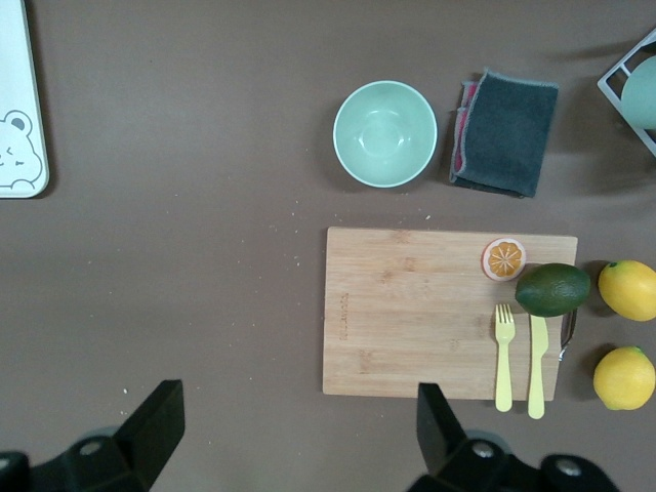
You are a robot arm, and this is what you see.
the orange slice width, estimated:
5.7 cm
